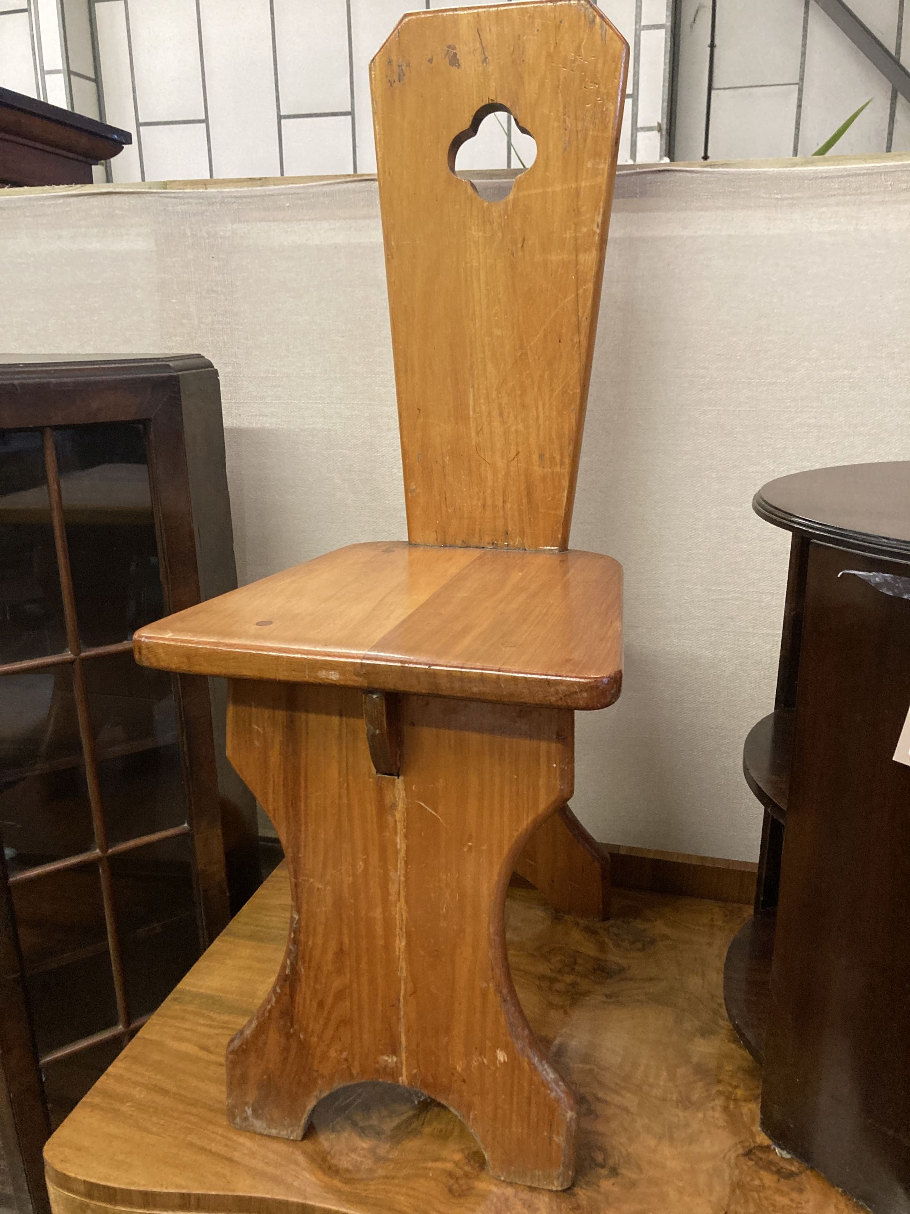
> What's the depth of the glass pane near column 109, row 528 in this frame? Round it.
around 1.2 m
> How far away does the spot at pixel column 68, row 424 sit from the point where this was shot? Round it.
around 1.1 m
> How far into the scene is the spot at pixel column 151, row 731, counting from the camera? Round it.
around 1.2 m
> how about the spot at pixel column 673, row 867, is it farther than 0.6 m from the camera
yep
> Could you work out the distance between the spot at pixel column 68, row 424 and the glass pane near column 109, row 528? Round it.
around 0.1 m
